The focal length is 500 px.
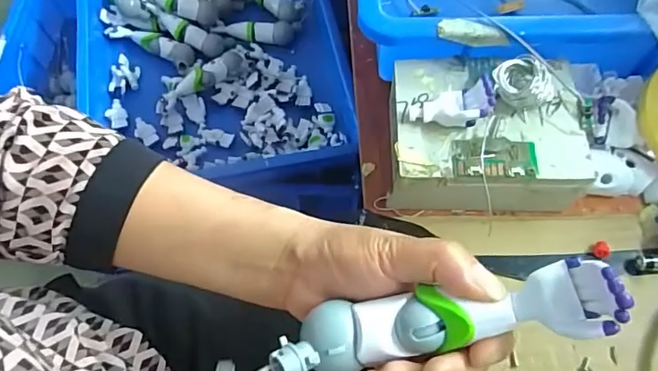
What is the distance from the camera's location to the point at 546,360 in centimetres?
30.9

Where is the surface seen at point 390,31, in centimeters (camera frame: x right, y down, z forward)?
(4.0, -9.9, 32.5)

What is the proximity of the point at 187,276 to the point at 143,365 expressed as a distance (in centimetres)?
9.4

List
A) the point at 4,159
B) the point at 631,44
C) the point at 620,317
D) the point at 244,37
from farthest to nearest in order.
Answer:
1. the point at 244,37
2. the point at 631,44
3. the point at 4,159
4. the point at 620,317

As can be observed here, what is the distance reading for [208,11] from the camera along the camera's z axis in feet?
2.577

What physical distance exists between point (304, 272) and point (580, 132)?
7.94 inches

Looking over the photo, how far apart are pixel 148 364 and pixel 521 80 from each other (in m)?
0.317

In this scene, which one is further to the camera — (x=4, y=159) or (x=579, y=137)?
(x=579, y=137)

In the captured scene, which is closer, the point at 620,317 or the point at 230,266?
the point at 620,317

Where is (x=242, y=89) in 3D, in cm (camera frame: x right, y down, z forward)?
(-13.1, -14.5, 76.0)

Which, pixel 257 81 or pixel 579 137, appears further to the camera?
pixel 257 81

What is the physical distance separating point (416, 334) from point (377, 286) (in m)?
0.031

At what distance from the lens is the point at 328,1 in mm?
741

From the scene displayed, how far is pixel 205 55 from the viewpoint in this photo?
0.789 meters

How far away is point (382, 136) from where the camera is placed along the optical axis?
1.295 ft

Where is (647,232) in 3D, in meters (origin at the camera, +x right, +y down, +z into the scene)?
(0.216, 0.032, 0.340)

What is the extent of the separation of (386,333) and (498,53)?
211 mm

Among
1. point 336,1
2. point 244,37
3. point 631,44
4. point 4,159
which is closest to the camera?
point 4,159

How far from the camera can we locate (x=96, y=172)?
0.283m

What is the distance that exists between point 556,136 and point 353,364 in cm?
19.8

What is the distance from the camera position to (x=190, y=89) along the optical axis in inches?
29.33

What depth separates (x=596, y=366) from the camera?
0.997 feet

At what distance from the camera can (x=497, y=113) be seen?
329mm
